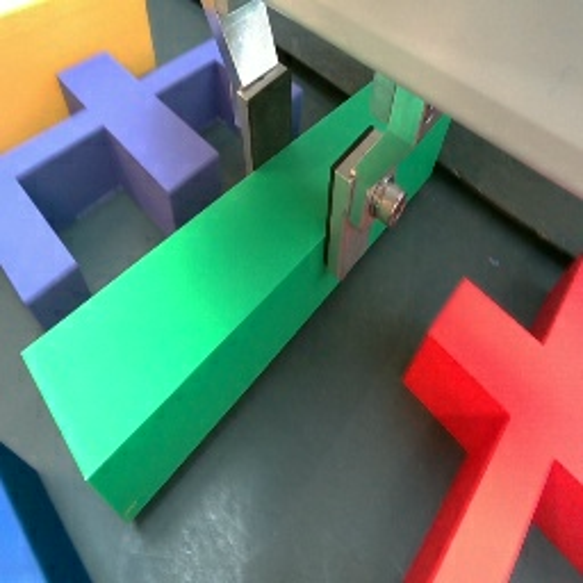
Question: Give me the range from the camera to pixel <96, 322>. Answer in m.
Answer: 0.116 meters.

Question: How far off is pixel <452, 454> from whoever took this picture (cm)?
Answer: Roughly 14.2 centimeters from the viewpoint.

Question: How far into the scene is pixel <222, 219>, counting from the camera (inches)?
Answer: 5.5 inches or so.

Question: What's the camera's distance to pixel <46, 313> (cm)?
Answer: Approximately 13.4 centimeters.

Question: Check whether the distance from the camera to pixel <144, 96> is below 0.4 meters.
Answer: Yes

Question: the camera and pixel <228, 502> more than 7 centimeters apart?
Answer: Yes

